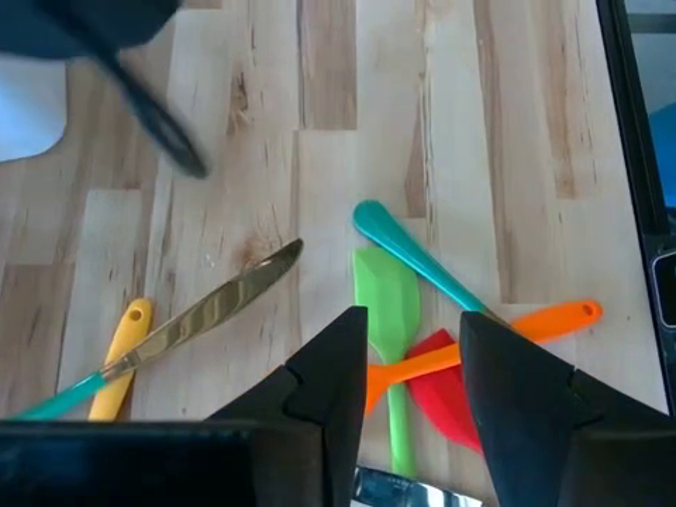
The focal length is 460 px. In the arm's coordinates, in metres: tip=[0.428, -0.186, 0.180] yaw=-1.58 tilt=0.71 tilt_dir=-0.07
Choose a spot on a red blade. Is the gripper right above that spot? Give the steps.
Red blade: pixel (445, 402)
Where the gripper would land: (374, 390)
Gap right in the picture ≈ 0.041 m
Gap up in the picture ≈ -0.006 m
Picture right, in the arm's axes = (cos(yaw), sin(yaw)) = (cos(-1.58), sin(-1.58)) = (-0.009, -1.000)
Picture up, in the arm's axes = (-sin(yaw), cos(yaw)) = (1.000, -0.009)
Move = gap right · picture right + gap up · picture up = 0.041 · (-0.009, -1.000) + (-0.006) · (1.000, -0.009) = (-0.006, -0.041) m
Goal = tip + move = (0.428, -0.186) + (-0.006, -0.041) = (0.422, -0.227) m
Length of the move = √((-0.006)² + (-0.041)²) = 0.041 m
Lined up (within 0.02 m)? 0.041 ≥ 0.02, so no
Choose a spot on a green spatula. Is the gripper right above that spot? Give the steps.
Green spatula: pixel (389, 317)
Where the gripper would land: (374, 390)
Gap right in the picture ≈ 0.009 m
Gap up in the picture ≈ 0.042 m
Picture right, in the arm's axes = (cos(yaw), sin(yaw)) = (cos(-1.58), sin(-1.58)) = (-0.009, -1.000)
Picture up, in the arm's axes = (-sin(yaw), cos(yaw)) = (1.000, -0.009)
Move = gap right · picture right + gap up · picture up = 0.009 · (-0.009, -1.000) + 0.042 · (1.000, -0.009) = (0.042, -0.009) m
Goal = tip + move = (0.428, -0.186) + (0.042, -0.009) = (0.470, -0.195) m
Length of the move = √(0.042² + (-0.009)²) = 0.043 m
Lined up (within 0.02 m)? 0.043 ≥ 0.02, so no
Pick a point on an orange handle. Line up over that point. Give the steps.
Orange handle: pixel (537, 323)
Where the gripper would land: (374, 390)
Gap right in the picture ≈ 0.098 m
Gap up in the picture ≈ 0.039 m
Picture right, in the arm's axes = (cos(yaw), sin(yaw)) = (cos(-1.58), sin(-1.58)) = (-0.009, -1.000)
Picture up, in the arm's axes = (-sin(yaw), cos(yaw)) = (1.000, -0.009)
Move = gap right · picture right + gap up · picture up = 0.098 · (-0.009, -1.000) + 0.039 · (1.000, -0.009) = (0.038, -0.098) m
Goal = tip + move = (0.428, -0.186) + (0.038, -0.098) = (0.466, -0.284) m
Length of the move = √(0.038² + (-0.098)²) = 0.105 m
Lined up before moving (within 0.02 m)? 0.105 ≥ 0.02, so no
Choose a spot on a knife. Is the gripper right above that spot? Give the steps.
Knife: pixel (220, 304)
Where the gripper would land: (374, 390)
Gap right in the picture ≈ -0.089 m
Gap up in the picture ≈ 0.046 m
Picture right, in the arm's axes = (cos(yaw), sin(yaw)) = (cos(-1.58), sin(-1.58)) = (-0.009, -1.000)
Picture up, in the arm's axes = (-sin(yaw), cos(yaw)) = (1.000, -0.009)
Move = gap right · picture right + gap up · picture up = -0.089 · (-0.009, -1.000) + 0.046 · (1.000, -0.009) = (0.047, 0.089) m
Goal = tip + move = (0.428, -0.186) + (0.047, 0.089) = (0.475, -0.097) m
Length of the move = √(0.047² + 0.089²) = 0.101 m
Lined up (within 0.02 m)? 0.101 ≥ 0.02, so no
